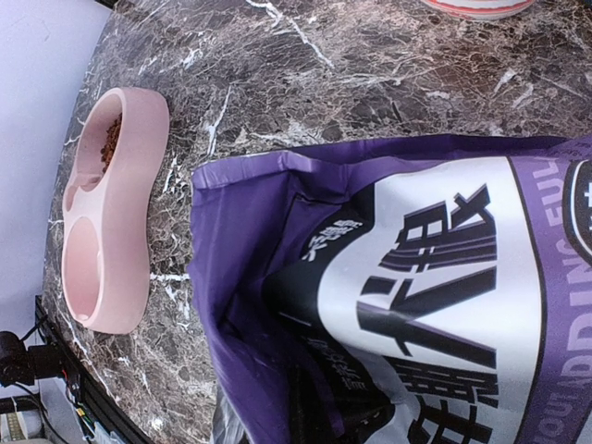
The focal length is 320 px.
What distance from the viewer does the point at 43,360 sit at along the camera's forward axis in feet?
1.31

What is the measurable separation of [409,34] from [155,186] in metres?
0.28

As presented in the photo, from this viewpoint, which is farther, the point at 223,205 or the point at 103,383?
the point at 103,383

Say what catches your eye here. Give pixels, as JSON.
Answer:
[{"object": "little kibble", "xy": [112, 139]}]

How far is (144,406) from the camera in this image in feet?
1.01

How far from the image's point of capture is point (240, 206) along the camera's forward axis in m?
0.11

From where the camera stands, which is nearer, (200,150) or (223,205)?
(223,205)

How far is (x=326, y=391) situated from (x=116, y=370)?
0.38m

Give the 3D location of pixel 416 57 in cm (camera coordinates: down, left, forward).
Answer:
(-11.7, -9.2, 19.2)

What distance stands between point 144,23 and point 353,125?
43.0cm

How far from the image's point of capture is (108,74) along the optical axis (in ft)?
1.49

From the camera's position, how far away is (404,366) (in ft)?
0.24

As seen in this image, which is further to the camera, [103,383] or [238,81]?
[103,383]

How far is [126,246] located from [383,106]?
27.5cm

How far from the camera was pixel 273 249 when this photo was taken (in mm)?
105

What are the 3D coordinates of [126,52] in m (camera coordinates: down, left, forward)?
(-0.284, 0.268, 0.429)

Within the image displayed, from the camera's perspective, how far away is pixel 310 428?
6.1cm

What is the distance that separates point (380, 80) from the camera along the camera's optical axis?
0.675ft
